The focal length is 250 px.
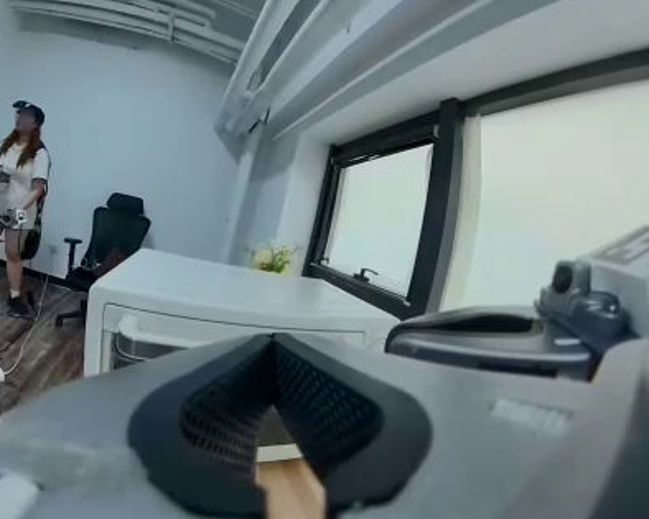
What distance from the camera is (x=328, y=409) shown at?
0.09 metres

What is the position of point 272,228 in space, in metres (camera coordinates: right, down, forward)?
(-0.342, -0.205, 1.633)

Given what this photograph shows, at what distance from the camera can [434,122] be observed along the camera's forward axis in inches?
38.82

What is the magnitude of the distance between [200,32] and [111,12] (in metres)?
0.92

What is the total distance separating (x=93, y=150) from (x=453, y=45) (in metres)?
2.64

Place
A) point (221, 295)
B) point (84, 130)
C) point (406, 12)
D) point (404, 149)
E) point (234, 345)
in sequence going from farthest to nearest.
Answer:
1. point (84, 130)
2. point (404, 149)
3. point (406, 12)
4. point (221, 295)
5. point (234, 345)

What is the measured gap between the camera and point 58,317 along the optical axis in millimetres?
1149

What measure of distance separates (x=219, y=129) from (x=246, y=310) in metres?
2.40

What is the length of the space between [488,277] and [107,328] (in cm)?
103.7

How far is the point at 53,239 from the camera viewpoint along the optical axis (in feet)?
4.62

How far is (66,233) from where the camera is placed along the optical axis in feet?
4.81

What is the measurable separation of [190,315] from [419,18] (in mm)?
1182

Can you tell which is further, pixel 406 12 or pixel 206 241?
pixel 206 241

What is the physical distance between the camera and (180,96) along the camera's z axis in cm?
176.7

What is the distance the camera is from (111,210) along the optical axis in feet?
5.06

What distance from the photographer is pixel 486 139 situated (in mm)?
851

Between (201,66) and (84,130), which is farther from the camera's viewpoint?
(201,66)

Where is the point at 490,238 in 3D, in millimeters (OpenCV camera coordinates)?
(598, -55, 860)

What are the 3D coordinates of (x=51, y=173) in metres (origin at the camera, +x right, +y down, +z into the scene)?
(-2.367, -0.646, 1.268)

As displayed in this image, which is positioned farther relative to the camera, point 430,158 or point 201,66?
point 201,66

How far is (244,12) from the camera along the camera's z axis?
1.47 metres

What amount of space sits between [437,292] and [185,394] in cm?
98.9

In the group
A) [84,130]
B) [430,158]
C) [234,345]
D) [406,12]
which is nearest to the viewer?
[234,345]
